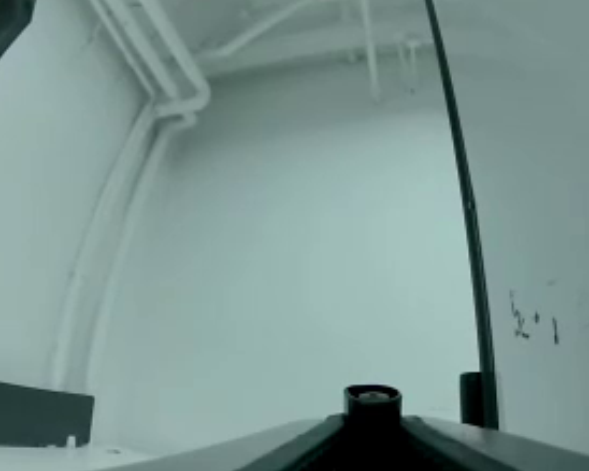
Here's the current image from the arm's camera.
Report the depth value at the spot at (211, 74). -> Maybe 247.1 centimetres.
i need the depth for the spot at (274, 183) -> Close to 198.7 centimetres.
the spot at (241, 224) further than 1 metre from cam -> Yes.
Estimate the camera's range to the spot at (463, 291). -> I'd say 137.5 centimetres.
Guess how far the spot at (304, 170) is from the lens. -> Around 195.9 centimetres.
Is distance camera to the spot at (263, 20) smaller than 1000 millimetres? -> No.
